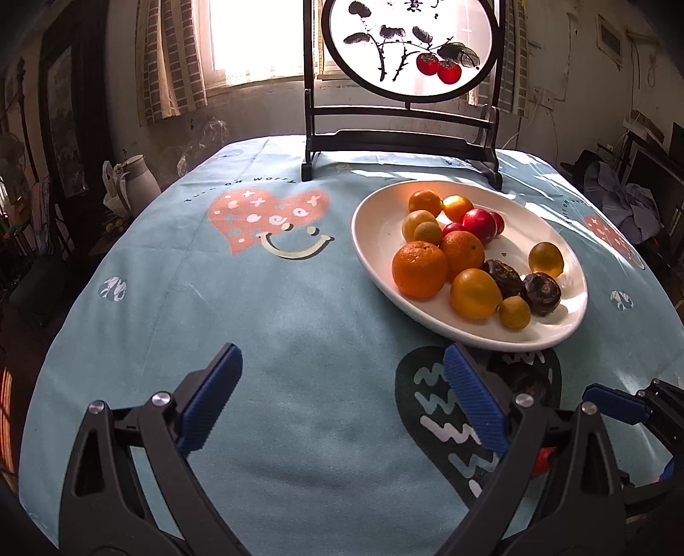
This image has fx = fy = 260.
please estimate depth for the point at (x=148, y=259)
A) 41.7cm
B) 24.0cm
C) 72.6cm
B
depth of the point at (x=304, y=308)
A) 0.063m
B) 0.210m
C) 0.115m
B
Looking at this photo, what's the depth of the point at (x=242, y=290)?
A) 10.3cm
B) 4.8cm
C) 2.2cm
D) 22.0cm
D
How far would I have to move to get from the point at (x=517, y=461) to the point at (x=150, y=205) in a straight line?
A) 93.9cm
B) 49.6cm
B
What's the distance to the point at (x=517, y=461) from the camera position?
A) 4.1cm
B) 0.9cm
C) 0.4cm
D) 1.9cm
A
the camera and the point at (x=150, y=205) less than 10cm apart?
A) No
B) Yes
A
